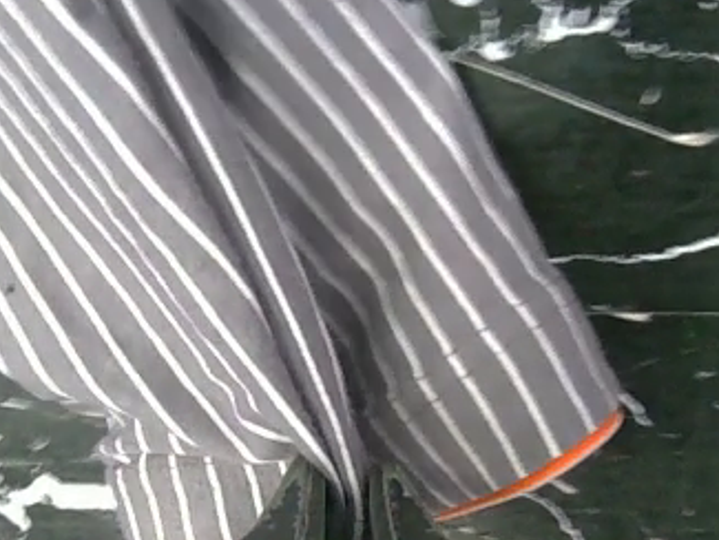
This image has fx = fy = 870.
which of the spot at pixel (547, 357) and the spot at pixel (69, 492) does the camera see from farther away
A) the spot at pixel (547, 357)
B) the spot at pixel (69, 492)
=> B
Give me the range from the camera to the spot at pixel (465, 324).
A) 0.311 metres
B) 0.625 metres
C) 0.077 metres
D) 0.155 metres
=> D
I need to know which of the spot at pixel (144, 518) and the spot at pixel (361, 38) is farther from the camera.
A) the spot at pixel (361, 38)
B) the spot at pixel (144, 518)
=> B
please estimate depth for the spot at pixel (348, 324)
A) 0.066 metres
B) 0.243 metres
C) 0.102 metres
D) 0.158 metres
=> D
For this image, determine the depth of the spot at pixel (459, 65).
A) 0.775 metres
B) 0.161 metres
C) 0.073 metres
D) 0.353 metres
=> B
